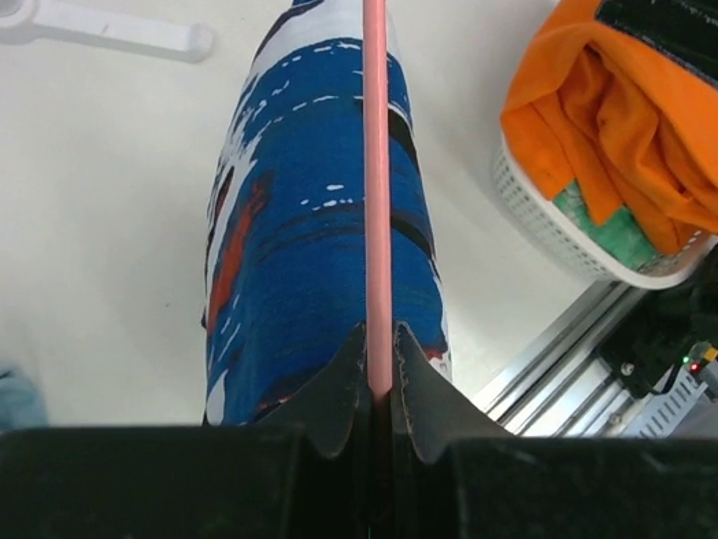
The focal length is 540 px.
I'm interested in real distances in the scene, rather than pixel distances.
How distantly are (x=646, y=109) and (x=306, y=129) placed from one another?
1.098ft

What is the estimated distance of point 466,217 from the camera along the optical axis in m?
0.565

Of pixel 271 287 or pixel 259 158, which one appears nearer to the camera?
pixel 271 287

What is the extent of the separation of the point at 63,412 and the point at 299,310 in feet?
1.252

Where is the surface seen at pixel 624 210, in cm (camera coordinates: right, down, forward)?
(27.4, -6.1, 54.2)

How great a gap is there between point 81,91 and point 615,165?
50.6cm

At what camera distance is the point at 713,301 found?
0.465 m

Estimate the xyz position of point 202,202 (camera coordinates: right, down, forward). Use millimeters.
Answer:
(-150, -64, 516)

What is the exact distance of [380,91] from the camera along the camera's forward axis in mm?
113

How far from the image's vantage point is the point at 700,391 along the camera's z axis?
1.866 ft

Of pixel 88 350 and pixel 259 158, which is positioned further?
pixel 88 350

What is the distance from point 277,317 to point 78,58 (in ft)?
1.601

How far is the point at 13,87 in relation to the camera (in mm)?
508

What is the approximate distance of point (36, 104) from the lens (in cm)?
50.8

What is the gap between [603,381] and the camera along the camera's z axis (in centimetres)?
55.1

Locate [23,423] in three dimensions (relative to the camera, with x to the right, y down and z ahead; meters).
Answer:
(-0.269, 0.123, 0.437)

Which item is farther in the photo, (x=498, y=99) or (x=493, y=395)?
(x=498, y=99)

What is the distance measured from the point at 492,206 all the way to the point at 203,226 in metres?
0.299

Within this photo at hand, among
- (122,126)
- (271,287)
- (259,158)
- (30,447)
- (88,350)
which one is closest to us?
(30,447)

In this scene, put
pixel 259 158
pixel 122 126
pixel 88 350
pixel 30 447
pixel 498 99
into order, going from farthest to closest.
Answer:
pixel 498 99
pixel 122 126
pixel 88 350
pixel 259 158
pixel 30 447

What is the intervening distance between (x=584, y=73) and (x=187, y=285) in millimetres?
392

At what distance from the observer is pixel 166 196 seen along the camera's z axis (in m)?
0.511

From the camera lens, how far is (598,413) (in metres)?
0.541
